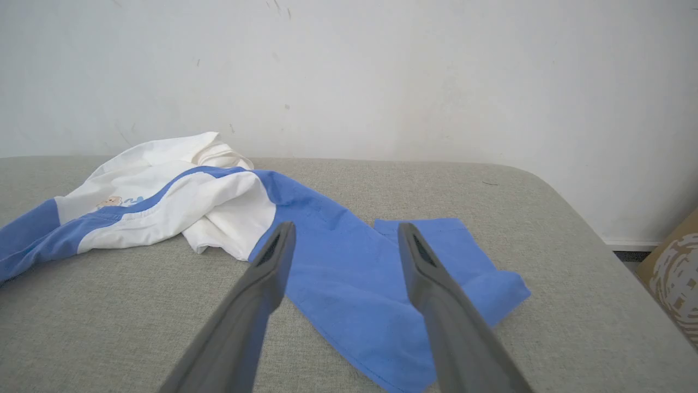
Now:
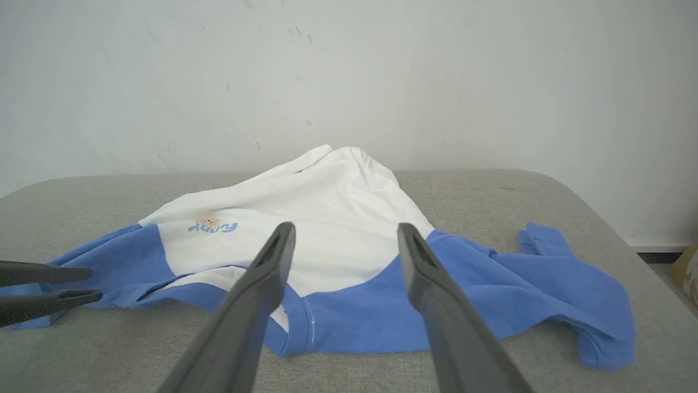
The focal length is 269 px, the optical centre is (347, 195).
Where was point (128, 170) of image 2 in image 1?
[89, 150]
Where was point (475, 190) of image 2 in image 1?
[457, 184]
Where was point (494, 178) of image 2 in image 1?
[477, 173]
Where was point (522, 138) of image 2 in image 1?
[505, 133]
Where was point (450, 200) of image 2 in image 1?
[432, 194]
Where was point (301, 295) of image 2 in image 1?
hidden
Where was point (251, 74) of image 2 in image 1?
[225, 50]
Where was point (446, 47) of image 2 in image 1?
[435, 34]
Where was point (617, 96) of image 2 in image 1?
[600, 95]
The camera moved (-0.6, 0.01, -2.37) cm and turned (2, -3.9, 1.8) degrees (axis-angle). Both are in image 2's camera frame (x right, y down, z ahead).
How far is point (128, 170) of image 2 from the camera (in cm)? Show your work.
Same point in image 1: (89, 150)
Lens distortion: too large to triangulate
Depth by eye ~ 69.1 cm
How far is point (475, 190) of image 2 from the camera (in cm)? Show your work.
Same point in image 1: (457, 184)
Lens distortion: small
Without the rotation = (457, 184) rotated by (-2, 3.9, -1.8) degrees = (479, 189)
Shift in x = 479 - 475 = 4 px, too small to triangulate
Depth by eye ~ 39.3 cm
